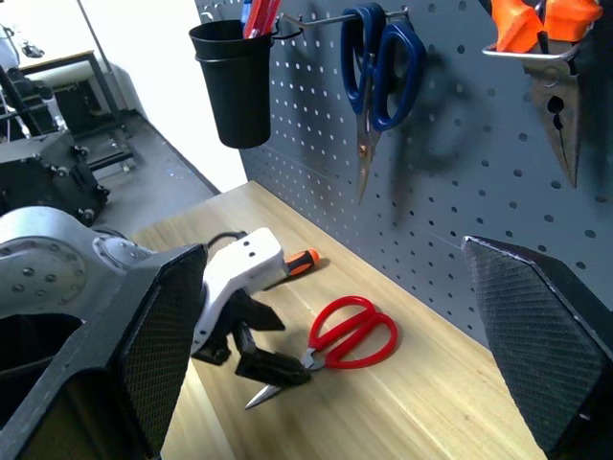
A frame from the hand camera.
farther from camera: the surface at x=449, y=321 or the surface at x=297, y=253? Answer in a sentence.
Between the surface at x=449, y=321 and the surface at x=297, y=253, the more distant from the lens is the surface at x=297, y=253.
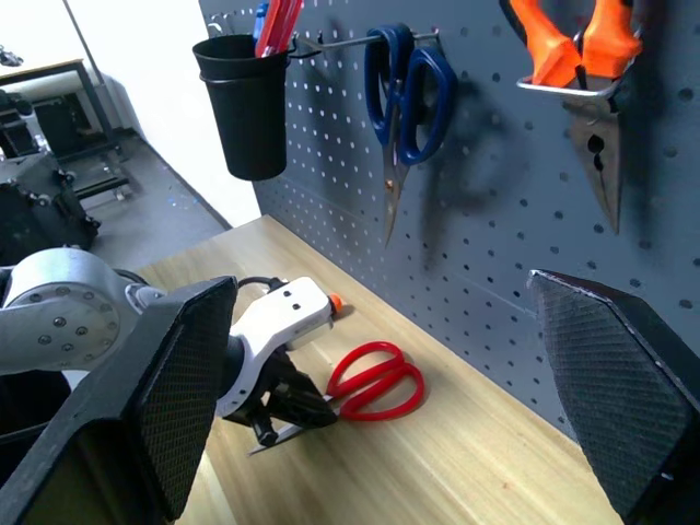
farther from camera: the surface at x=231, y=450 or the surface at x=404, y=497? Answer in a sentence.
Between the surface at x=231, y=450 and the surface at x=404, y=497, the more distant from the lens is the surface at x=231, y=450.
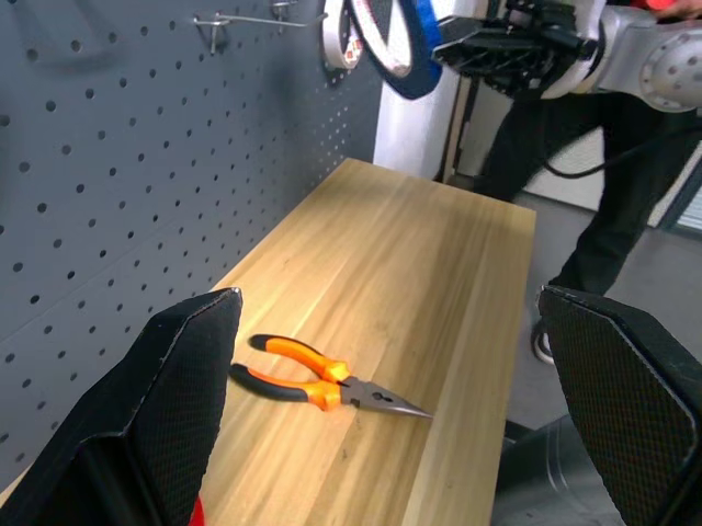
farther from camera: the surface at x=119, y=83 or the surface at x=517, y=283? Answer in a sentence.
Between the surface at x=119, y=83 and the surface at x=517, y=283, the more distant from the lens is the surface at x=517, y=283.
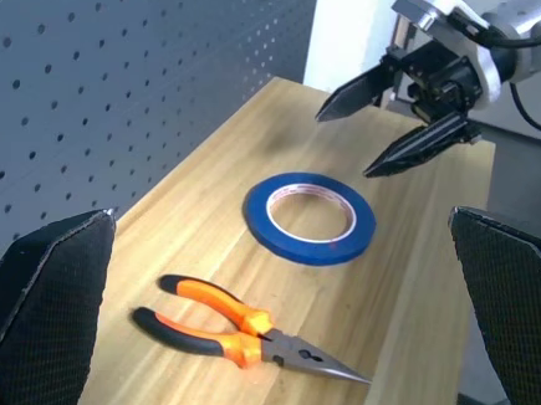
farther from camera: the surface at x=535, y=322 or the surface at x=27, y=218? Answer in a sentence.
Between the surface at x=535, y=322 and the surface at x=27, y=218, the more distant from the lens is the surface at x=27, y=218.
